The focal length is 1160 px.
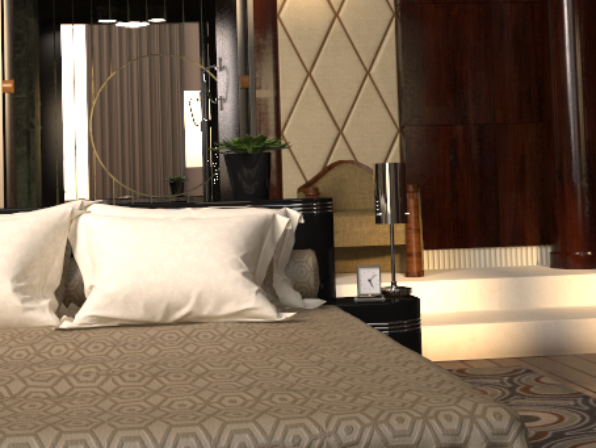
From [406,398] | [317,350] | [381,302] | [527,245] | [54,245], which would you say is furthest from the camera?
[527,245]

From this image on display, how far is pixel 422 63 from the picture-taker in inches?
225

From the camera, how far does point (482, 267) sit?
229 inches

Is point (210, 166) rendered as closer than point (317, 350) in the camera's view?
No

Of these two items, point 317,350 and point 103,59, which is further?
point 103,59

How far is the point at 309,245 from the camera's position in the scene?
3520 millimetres

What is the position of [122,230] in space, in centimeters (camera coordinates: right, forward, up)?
(-42, 279, -1)

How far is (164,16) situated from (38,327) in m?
5.13

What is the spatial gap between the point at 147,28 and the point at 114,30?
214mm

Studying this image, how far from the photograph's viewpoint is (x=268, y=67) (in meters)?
5.85

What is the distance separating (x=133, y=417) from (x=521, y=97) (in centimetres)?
445

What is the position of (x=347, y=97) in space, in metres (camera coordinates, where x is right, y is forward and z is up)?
(0.25, 5.77, 0.63)

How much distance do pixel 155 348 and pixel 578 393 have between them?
1.96m

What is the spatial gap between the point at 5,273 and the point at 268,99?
3300 millimetres

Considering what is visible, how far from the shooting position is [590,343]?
471 cm

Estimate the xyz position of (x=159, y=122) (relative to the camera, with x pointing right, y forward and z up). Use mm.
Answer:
(-903, 7559, 659)

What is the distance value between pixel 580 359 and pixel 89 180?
3891 mm

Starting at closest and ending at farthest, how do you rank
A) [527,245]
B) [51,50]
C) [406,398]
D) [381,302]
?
[406,398] → [381,302] → [527,245] → [51,50]

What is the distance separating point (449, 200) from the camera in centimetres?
576

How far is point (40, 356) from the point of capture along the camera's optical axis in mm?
2263

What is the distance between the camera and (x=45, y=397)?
1840mm

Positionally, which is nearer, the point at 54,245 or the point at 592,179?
the point at 54,245

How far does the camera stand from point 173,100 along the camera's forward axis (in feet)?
24.8
